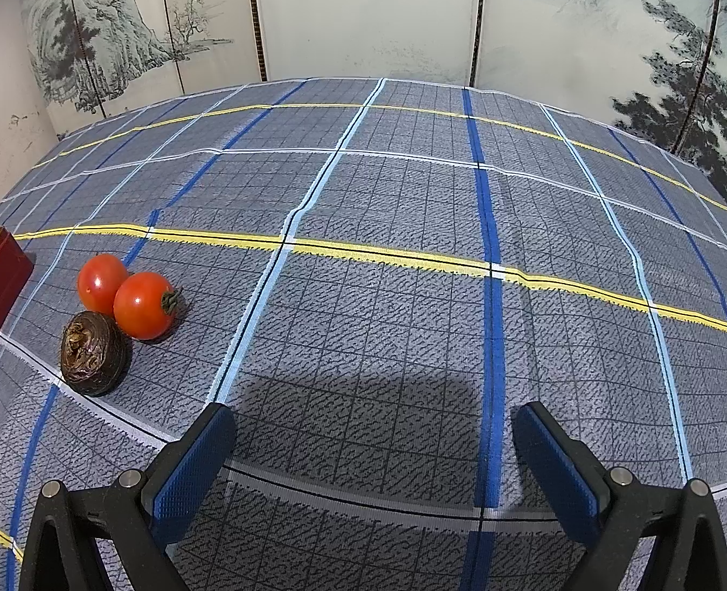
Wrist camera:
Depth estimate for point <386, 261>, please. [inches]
Point <386, 261> sits about 6.1 in away.
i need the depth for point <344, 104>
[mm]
It's about 303 mm away.
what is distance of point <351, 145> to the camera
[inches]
Looks like 9.2 in.
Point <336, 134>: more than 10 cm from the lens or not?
Yep
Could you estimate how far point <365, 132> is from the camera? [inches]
9.9 in from the camera.
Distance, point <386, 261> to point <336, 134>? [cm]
That's roughly 15.4 cm.
